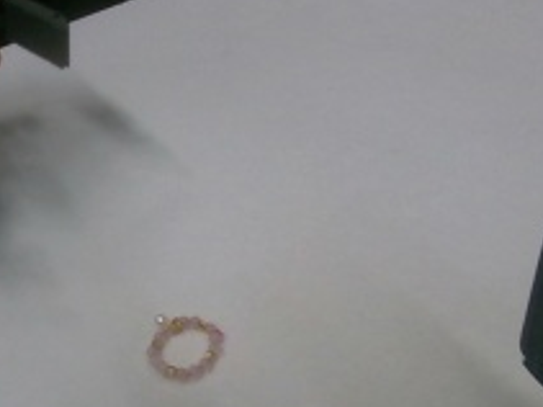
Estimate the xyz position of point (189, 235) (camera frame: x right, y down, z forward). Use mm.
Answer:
(-38, 15, 252)

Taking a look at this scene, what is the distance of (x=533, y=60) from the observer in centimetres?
33.6

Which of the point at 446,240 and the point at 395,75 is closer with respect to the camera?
the point at 446,240

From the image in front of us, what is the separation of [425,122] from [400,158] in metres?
0.034

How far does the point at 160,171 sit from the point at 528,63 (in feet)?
0.701

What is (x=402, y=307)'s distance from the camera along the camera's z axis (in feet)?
0.700

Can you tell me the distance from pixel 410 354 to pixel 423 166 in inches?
4.16

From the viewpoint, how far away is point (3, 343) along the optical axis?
214mm

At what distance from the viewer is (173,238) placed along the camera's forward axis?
9.93 inches

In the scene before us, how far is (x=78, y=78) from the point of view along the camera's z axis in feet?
1.261

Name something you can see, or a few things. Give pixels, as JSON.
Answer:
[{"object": "ring", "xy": [186, 343]}]

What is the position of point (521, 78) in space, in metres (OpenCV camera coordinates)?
(0.133, -0.067, 0.323)

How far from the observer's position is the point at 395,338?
203 millimetres

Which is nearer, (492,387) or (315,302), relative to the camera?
(492,387)

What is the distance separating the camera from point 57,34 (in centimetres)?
25.5

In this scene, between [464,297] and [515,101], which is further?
[515,101]

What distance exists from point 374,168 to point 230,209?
7.2 centimetres

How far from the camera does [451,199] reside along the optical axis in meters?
0.255
